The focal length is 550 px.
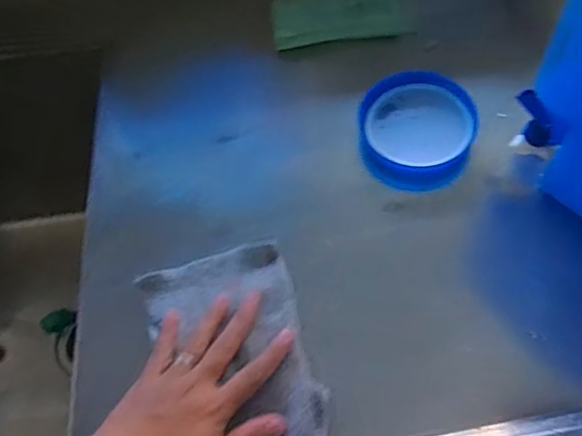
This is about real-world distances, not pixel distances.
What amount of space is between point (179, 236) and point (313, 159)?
157mm

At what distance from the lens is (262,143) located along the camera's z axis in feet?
1.978

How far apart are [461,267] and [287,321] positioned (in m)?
0.190

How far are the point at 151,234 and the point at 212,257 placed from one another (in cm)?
7.0

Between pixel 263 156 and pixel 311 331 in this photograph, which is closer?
pixel 311 331

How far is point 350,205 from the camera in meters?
0.552

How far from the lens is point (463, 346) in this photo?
0.537 metres

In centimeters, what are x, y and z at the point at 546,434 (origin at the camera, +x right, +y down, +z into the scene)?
(20.6, 17.5, 42.5)

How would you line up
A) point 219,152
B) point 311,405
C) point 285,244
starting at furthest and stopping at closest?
point 219,152, point 285,244, point 311,405

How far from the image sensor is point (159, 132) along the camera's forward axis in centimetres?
60.1

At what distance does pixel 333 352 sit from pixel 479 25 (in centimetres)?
53.0

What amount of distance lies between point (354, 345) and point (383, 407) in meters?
0.061

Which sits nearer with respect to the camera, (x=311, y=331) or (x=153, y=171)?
(x=311, y=331)

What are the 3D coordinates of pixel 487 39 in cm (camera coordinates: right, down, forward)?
(29.1, -26.5, 76.3)

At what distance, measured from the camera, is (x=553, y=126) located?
1.541 ft

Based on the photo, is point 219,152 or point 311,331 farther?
point 219,152

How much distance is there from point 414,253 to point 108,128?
0.346m

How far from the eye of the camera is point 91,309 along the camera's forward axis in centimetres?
53.5

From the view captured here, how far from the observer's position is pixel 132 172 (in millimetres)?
586

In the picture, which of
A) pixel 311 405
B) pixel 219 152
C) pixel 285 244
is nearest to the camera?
pixel 311 405

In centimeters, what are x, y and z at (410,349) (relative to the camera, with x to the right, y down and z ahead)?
(11.8, 12.8, 53.1)

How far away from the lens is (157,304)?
1.697 ft

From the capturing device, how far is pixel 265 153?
0.590m
